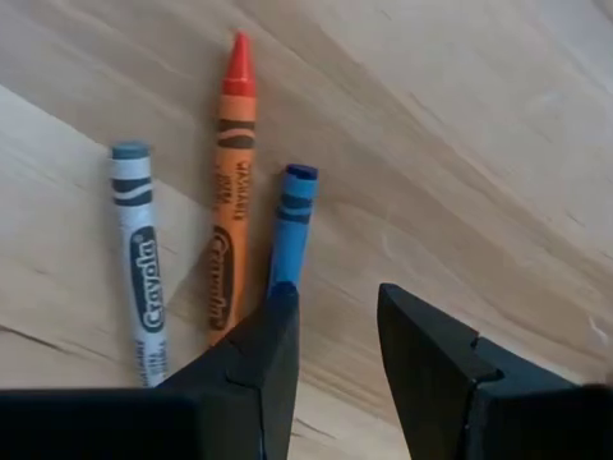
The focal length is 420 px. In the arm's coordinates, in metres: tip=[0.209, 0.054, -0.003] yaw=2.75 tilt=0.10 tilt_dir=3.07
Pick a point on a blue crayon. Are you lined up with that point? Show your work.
Blue crayon: at (294, 208)
Where the gripper would land: (337, 283)
Gap right in the image ≈ -0.013 m
Gap up in the image ≈ 0.024 m
Image right, in the arm's axes = (cos(yaw), sin(yaw)) = (cos(2.75), sin(2.75)) = (-0.924, 0.382)
Image up, in the arm's axes = (-sin(yaw), cos(yaw)) = (-0.382, -0.924)
Move = gap right * image right + gap up * image up = -0.013 * (-0.924, 0.382) + 0.024 * (-0.382, -0.924) = (0.003, -0.027) m
Target = tip + move = (0.209, 0.054) + (0.003, -0.027) = (0.212, 0.027) m
Distance to move = sqrt(0.003^2 + (-0.027)^2) = 0.027 m
Lined up (within 0.02 m)? 0.027 >= 0.02, so no
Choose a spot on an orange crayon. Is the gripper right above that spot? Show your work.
Orange crayon: at (238, 101)
Where the gripper would land: (337, 283)
Gap right in the image ≈ -0.026 m
Gap up in the image ≈ 0.050 m
Image right, in the arm's axes = (cos(yaw), sin(yaw)) = (cos(2.75), sin(2.75)) = (-0.924, 0.382)
Image up, in the arm's axes = (-sin(yaw), cos(yaw)) = (-0.382, -0.924)
Move = gap right * image right + gap up * image up = -0.026 * (-0.924, 0.382) + 0.050 * (-0.382, -0.924) = (0.005, -0.056) m
Target = tip + move = (0.209, 0.054) + (0.005, -0.056) = (0.214, -0.002) m
Distance to move = sqrt(0.005^2 + (-0.056)^2) = 0.056 m
Lined up (within 0.02 m)? 0.056 >= 0.02, so no
